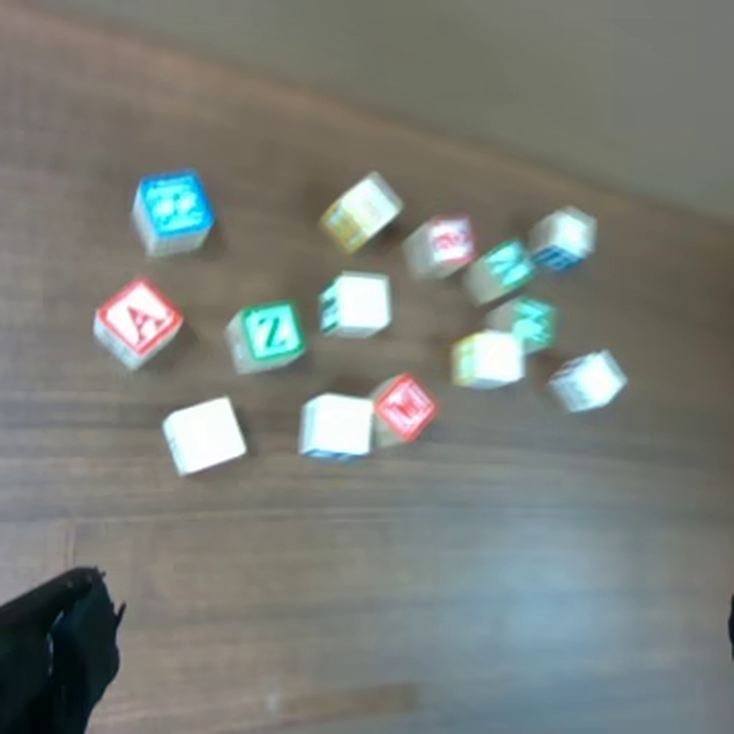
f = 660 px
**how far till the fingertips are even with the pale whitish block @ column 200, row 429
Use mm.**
About 207mm, forward only.

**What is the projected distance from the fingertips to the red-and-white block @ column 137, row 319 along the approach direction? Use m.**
I'd say 0.227m.

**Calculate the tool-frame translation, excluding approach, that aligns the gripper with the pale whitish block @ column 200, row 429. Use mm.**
Move the gripper 115mm to the left and 97mm down.

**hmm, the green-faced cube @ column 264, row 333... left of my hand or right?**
Confirmed: left.

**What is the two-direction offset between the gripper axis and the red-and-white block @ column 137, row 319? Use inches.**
It's 5.7in to the left and 1.9in down.

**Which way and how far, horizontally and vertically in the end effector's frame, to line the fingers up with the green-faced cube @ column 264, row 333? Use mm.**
The in-plane displacement from the gripper axis to the green-faced cube @ column 264, row 333 amounts to 90mm to the left and 65mm down.

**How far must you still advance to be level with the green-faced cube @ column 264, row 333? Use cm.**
25.1cm in the pointing direction.

